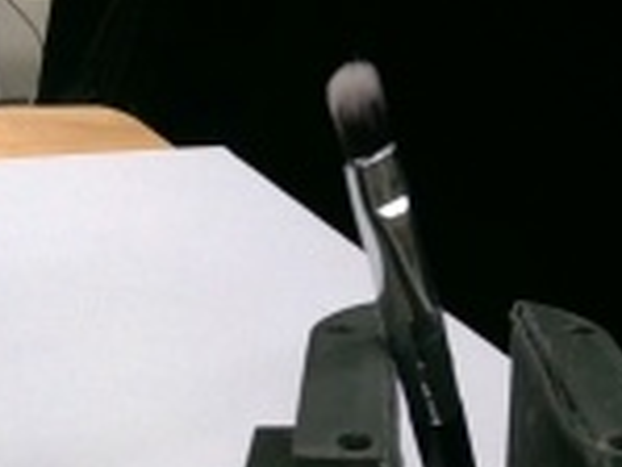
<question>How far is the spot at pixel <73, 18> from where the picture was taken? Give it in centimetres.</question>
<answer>around 145.6 centimetres</answer>
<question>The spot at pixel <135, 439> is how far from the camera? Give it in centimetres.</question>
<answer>around 35.0 centimetres</answer>
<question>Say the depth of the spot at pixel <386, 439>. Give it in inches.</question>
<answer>around 3.0 inches</answer>
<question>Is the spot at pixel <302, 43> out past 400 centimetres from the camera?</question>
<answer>no</answer>
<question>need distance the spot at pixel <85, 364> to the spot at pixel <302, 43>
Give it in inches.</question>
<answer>around 46.6 inches</answer>
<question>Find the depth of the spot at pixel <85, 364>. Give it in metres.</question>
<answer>around 0.381 metres</answer>
